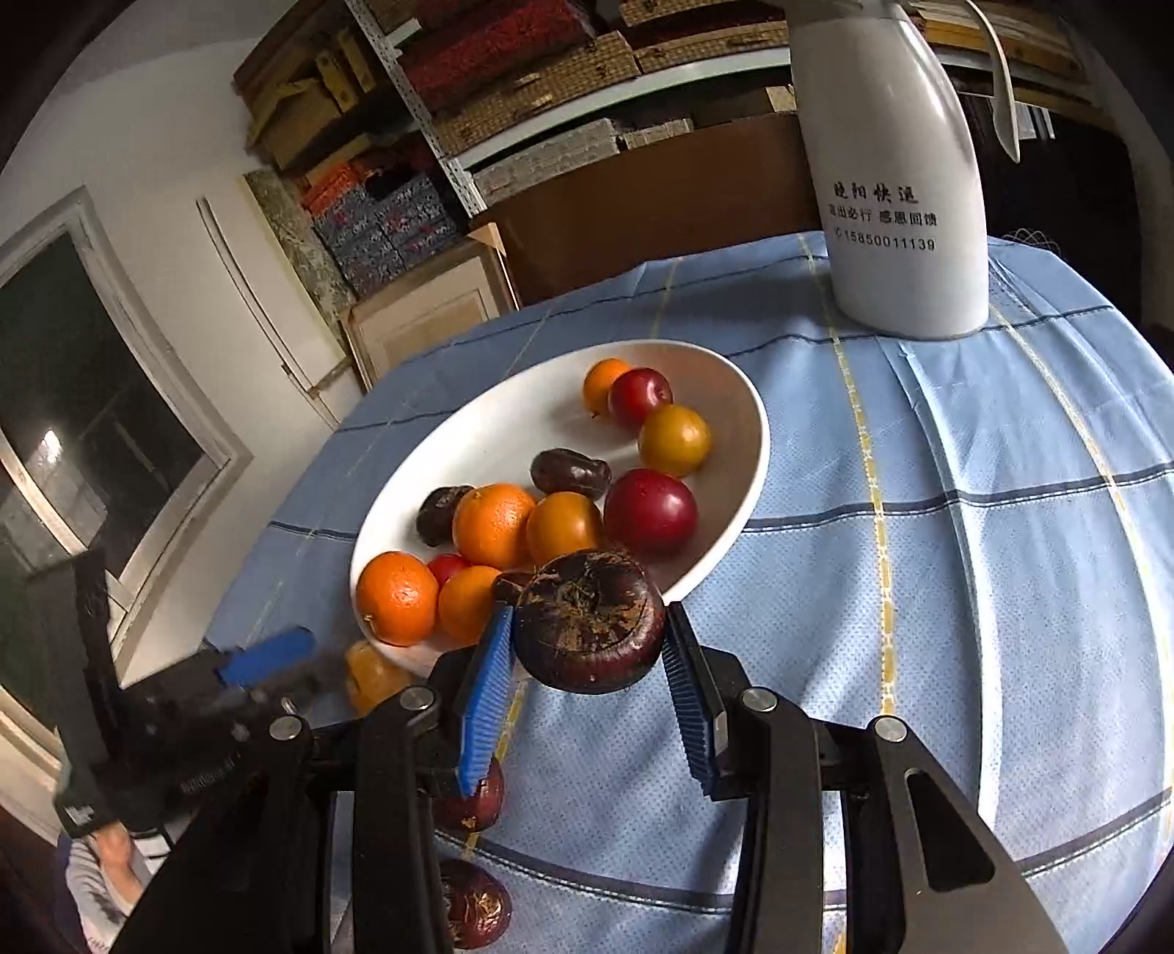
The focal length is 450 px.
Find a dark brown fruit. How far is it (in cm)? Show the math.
Position in the image: (588, 621)
Edges: (515, 617), (662, 626)
Size in the image = sqrt((662 - 515)**2 + (626 - 617)**2) = 147 px
Physical size ~ 3.8 cm
Distance = focal length * physical size / size in the image = 450 * 3.8 / 147 = 11.6 cm
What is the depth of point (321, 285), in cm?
123.4
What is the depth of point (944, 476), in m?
0.171
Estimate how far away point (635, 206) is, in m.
0.912
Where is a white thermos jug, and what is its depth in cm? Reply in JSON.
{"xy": [907, 273], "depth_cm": 21.9}
